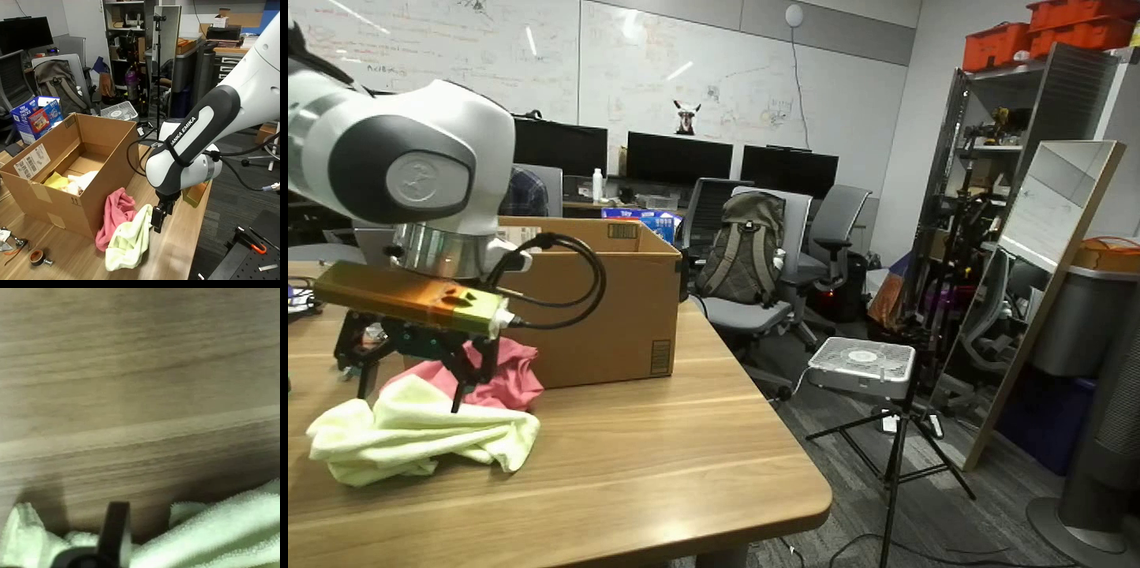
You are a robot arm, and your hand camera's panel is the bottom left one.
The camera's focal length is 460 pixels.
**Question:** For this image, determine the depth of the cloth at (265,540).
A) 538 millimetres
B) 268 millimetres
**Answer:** B

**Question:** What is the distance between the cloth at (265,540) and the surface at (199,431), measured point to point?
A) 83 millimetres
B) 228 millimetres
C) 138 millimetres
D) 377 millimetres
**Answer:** A

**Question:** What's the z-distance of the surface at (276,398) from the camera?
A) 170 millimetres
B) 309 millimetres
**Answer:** B

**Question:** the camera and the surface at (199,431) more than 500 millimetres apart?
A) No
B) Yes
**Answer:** A

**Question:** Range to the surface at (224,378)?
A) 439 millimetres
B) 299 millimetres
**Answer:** B

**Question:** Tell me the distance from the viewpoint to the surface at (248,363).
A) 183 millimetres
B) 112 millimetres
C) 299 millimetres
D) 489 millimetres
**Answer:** C

